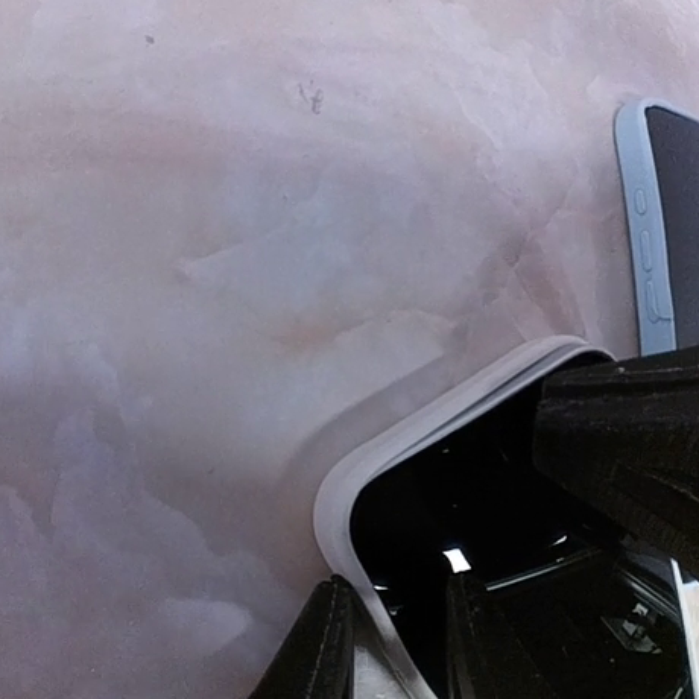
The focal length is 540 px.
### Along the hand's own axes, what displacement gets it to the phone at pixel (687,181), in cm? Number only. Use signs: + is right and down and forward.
(9, -7, 9)

